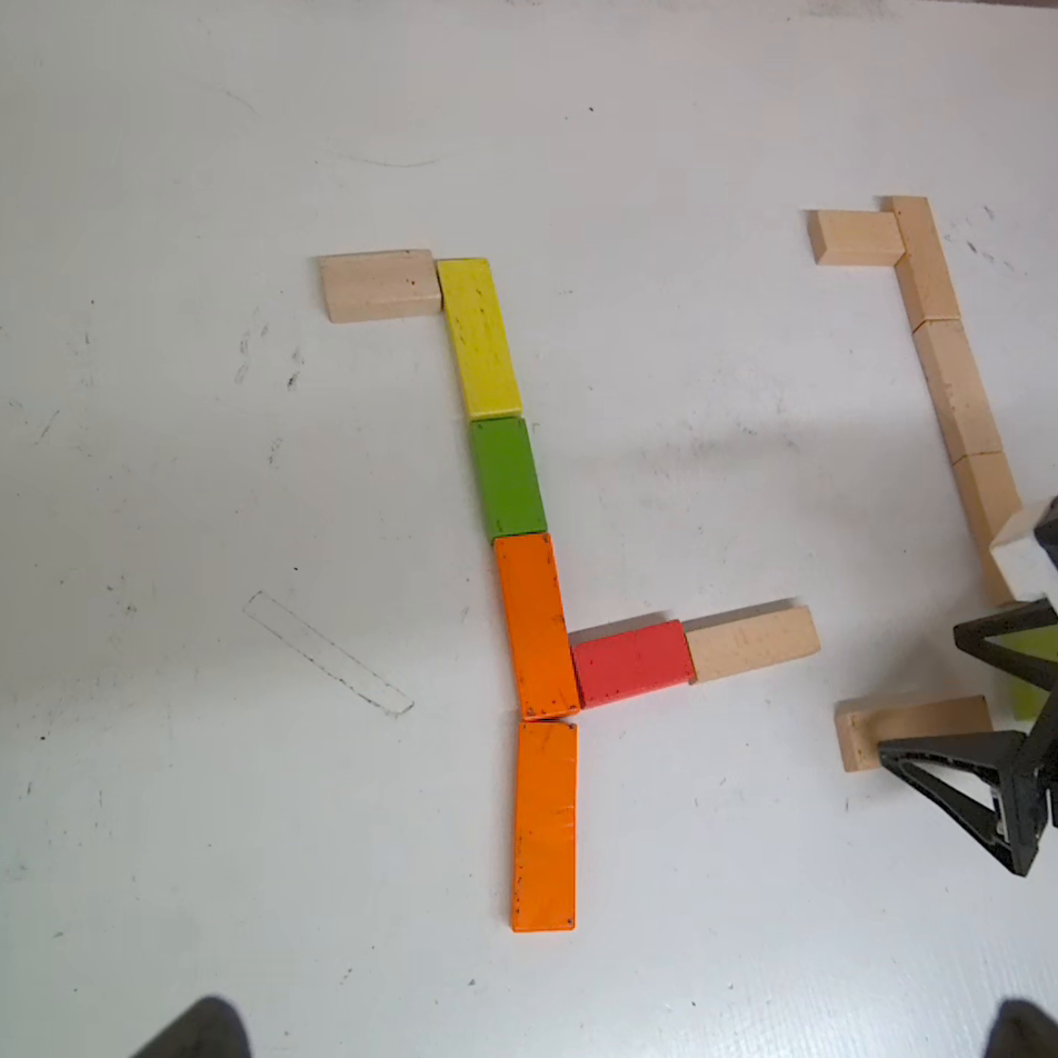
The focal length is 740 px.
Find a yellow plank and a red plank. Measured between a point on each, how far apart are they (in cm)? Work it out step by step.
Yellow plank: at (480, 335), depth ~ 40.2 cm
Red plank: at (631, 659), depth ~ 37.3 cm
Gap across the image ~ 18.2 cm
Depth gap = 40.2 - 37.3 = 2.9 cm
Total distance = sqrt(gap across the image**2 + depth gap**2) = sqrt(18.2**2 + 2.9**2) = 18.4 cm
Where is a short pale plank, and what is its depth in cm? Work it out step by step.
Position in the image: (378, 286)
Edge pixels: (321, 291), (438, 281)
Apparent size = sqrt((438 - 321)**2 + (291 - 281)**2) = 117 px
Physical size ~ 6.1 cm
Depth = focal length * physical size / apparent size = 740 * 6.1 / 117 = 38.6 cm
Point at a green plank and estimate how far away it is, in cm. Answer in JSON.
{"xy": [507, 475], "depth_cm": 38.5}
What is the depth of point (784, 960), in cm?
36.7
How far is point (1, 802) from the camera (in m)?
0.309
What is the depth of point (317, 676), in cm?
35.0
